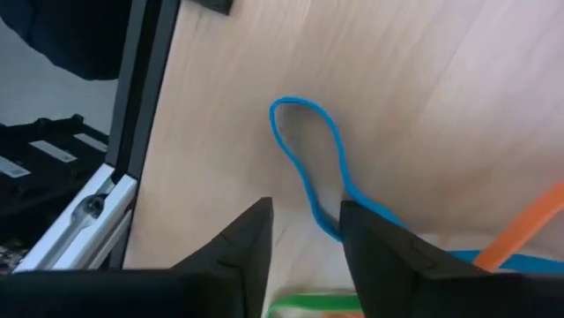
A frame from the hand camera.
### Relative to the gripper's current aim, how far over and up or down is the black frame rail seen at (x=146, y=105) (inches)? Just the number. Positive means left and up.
[+2.5, +1.4]

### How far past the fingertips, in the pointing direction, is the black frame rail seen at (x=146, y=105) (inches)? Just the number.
0.6

